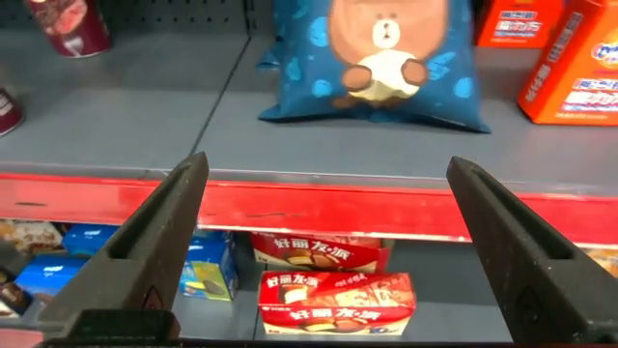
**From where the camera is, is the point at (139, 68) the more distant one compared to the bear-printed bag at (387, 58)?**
yes

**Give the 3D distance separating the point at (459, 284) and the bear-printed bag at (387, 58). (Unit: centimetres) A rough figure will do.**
roughly 54 cm

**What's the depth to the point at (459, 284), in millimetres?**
roughly 611 mm

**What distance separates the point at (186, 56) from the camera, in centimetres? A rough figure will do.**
roughly 41 cm

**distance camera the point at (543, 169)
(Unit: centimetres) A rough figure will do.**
roughly 24 cm

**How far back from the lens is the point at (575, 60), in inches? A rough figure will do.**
roughly 10 in

